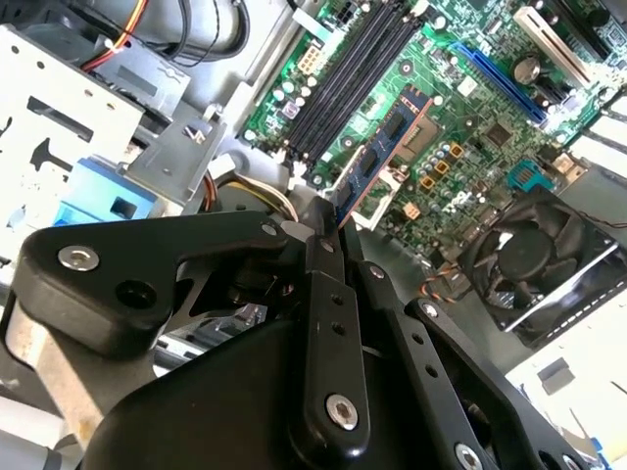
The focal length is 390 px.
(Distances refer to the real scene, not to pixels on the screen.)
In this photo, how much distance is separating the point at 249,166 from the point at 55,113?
188mm

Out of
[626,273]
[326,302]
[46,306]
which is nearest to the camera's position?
[46,306]

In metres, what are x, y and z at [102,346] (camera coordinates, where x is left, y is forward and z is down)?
(0.035, 0.065, 0.019)

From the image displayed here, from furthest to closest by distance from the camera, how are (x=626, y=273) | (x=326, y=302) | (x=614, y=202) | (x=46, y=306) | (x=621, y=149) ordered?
(x=621, y=149)
(x=614, y=202)
(x=626, y=273)
(x=326, y=302)
(x=46, y=306)

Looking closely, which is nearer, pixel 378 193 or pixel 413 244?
pixel 378 193

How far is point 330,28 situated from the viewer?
0.924 ft

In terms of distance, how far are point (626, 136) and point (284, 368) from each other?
359mm

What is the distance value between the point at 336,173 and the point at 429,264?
0.455 feet

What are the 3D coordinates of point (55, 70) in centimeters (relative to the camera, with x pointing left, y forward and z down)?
(11.1, 16.6, -7.1)

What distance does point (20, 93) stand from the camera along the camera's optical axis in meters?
0.170

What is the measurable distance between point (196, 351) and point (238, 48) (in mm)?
227

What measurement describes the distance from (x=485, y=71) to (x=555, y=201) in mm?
116

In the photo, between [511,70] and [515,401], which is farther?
[511,70]

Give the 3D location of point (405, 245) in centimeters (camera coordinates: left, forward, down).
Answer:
(-9.6, 40.1, 1.1)

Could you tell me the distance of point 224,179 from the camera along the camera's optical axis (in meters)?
0.346

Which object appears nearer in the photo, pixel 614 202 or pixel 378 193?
pixel 614 202

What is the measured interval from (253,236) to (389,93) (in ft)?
0.843

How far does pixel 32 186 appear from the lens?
19.3 cm

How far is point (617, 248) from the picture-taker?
0.817ft

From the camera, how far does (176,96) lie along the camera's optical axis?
27.0cm

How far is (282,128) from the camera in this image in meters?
0.328

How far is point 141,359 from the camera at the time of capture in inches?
2.71

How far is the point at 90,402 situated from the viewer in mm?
59
